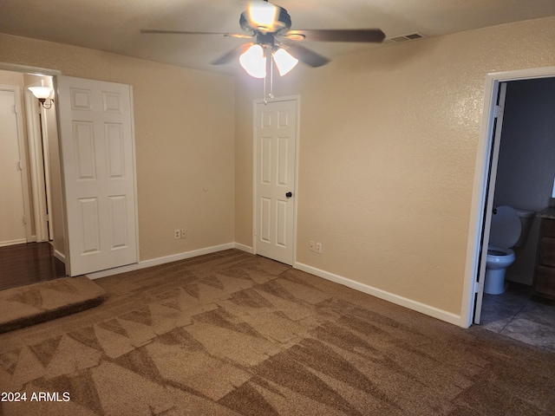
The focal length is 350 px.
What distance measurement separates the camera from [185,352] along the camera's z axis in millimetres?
2602

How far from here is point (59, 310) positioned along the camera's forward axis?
122 inches

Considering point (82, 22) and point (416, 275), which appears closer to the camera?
point (82, 22)

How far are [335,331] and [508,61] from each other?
8.21ft

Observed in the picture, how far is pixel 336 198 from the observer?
3924 millimetres

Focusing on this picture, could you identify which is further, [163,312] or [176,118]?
[176,118]

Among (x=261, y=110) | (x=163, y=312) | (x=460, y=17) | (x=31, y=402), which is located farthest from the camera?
(x=261, y=110)

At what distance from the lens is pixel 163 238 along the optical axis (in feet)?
14.8

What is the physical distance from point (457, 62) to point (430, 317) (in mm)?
2230

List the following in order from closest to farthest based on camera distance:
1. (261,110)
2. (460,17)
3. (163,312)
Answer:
(460,17), (163,312), (261,110)

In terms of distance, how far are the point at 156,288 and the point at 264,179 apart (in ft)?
6.34

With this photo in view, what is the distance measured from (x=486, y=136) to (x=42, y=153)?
5.52 m

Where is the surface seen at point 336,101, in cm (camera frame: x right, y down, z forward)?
(64, -114, 379)

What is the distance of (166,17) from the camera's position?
264 cm

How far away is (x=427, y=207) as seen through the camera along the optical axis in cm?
321

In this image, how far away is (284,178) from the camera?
448cm

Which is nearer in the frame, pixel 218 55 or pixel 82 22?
pixel 82 22

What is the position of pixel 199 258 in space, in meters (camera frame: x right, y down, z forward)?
(-1.05, 0.69, 4.77)

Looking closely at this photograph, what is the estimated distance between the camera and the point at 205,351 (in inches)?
103

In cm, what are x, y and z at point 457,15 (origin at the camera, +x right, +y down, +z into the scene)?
(127, -137, 250)

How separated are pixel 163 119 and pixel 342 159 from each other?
2.23 m

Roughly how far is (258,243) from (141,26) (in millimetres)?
2988

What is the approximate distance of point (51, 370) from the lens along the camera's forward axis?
237 cm
